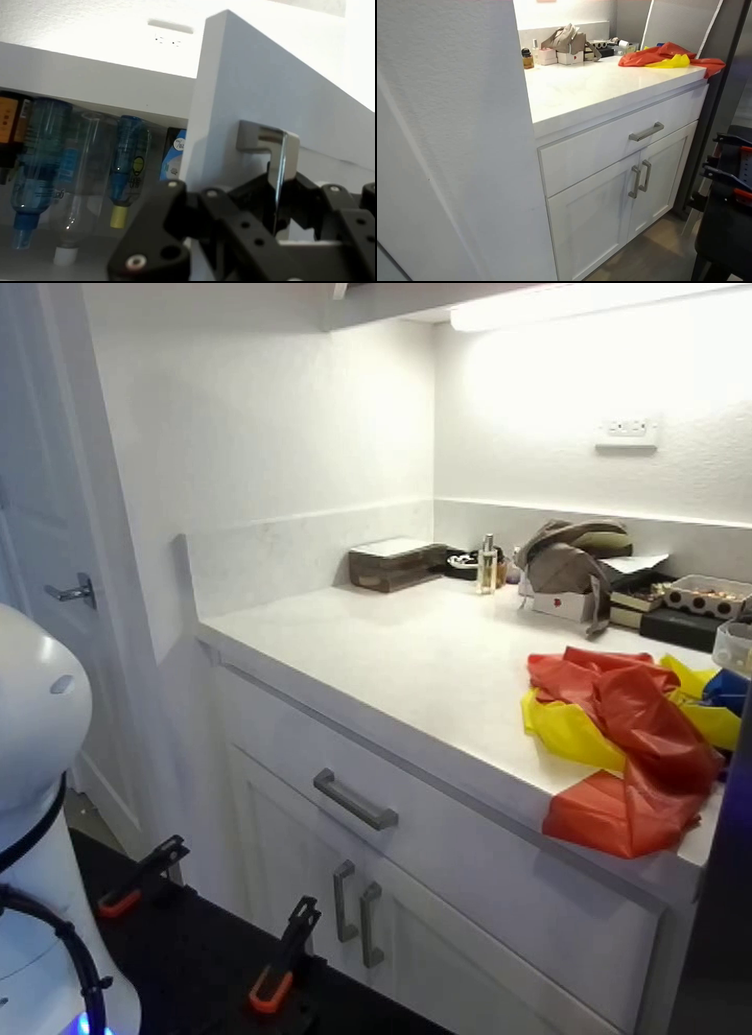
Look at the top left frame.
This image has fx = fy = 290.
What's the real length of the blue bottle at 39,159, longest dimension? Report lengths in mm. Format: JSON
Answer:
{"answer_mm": 200}
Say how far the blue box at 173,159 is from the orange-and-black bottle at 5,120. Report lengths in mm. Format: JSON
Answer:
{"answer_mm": 223}
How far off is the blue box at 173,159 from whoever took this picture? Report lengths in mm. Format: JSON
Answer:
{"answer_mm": 373}
